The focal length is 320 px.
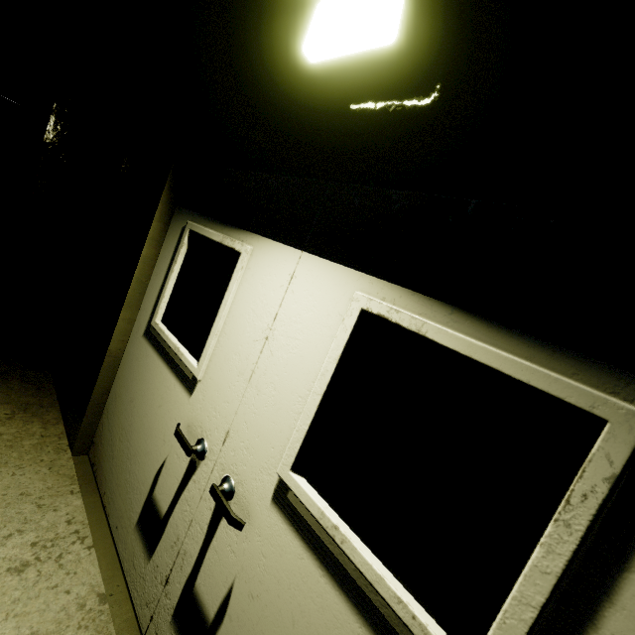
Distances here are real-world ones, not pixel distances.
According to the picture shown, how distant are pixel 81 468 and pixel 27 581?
90 cm

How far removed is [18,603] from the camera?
1585 millimetres

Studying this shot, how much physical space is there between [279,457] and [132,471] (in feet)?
4.55

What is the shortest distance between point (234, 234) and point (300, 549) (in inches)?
59.7

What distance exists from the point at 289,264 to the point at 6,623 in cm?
216

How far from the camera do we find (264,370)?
144cm

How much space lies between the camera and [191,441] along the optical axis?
5.59 feet

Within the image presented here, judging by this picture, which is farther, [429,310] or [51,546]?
[51,546]

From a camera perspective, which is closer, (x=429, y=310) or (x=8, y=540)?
(x=429, y=310)

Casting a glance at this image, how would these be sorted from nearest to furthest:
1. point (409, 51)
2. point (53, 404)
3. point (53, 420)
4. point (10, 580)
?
point (409, 51)
point (10, 580)
point (53, 420)
point (53, 404)

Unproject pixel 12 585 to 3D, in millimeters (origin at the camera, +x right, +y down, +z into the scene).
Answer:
(-1576, 1386, 1640)

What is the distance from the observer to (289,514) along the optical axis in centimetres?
120

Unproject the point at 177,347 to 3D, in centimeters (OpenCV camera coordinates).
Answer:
(-87, 19, 196)

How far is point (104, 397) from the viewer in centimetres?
256

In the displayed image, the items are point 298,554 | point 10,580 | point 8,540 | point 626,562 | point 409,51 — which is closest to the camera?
point 626,562

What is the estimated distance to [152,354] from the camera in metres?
2.20

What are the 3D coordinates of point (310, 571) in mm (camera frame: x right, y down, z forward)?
(-26, 880, 1102)

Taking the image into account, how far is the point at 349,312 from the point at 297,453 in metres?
0.58

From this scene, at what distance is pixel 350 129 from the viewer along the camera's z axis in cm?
120

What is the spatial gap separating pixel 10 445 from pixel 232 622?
7.50ft

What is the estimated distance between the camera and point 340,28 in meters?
1.05

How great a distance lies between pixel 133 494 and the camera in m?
2.01

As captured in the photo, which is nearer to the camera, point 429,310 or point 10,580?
point 429,310
